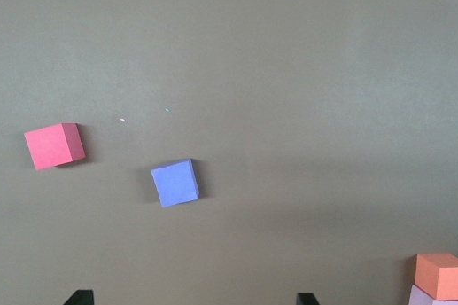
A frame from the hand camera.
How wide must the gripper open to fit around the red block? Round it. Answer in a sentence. For the red block, the width is 0.08 m.
